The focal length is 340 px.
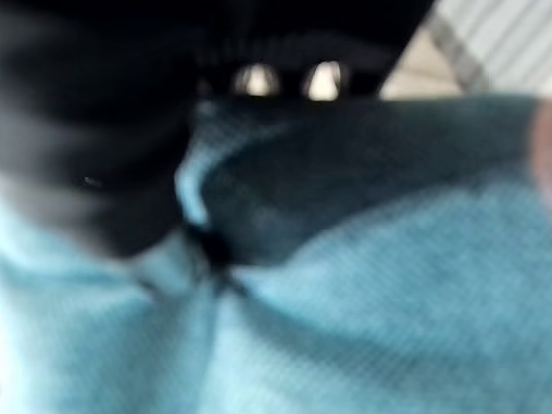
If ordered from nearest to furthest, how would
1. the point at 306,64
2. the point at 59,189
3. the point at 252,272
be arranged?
the point at 59,189 < the point at 306,64 < the point at 252,272

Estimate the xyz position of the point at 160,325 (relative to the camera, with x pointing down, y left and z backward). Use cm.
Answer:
(4.3, 4.2, -12.1)

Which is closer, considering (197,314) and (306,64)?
(306,64)

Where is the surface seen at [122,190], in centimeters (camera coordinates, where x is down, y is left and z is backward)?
(-0.3, 3.1, -6.9)

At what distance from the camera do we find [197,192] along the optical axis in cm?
11.6

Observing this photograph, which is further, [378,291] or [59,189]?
[378,291]

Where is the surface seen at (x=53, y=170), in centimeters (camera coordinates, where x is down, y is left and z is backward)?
(-0.7, 4.0, -6.0)

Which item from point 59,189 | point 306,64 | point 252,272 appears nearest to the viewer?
point 59,189

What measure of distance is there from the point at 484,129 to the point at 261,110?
0.07 metres

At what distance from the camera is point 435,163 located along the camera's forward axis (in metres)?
0.11

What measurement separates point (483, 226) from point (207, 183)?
0.290ft

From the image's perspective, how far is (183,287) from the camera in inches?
4.23

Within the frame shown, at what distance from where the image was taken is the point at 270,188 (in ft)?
0.36

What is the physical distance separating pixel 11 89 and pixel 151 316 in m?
0.09

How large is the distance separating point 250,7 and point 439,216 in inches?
3.14

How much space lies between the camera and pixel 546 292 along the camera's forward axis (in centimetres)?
10.6

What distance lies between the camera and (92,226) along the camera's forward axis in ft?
0.24

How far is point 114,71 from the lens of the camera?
5.4 centimetres

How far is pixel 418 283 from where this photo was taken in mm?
108

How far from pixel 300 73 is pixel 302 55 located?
1.6cm

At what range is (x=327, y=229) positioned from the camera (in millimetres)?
111

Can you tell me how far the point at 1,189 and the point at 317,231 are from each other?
8.2cm
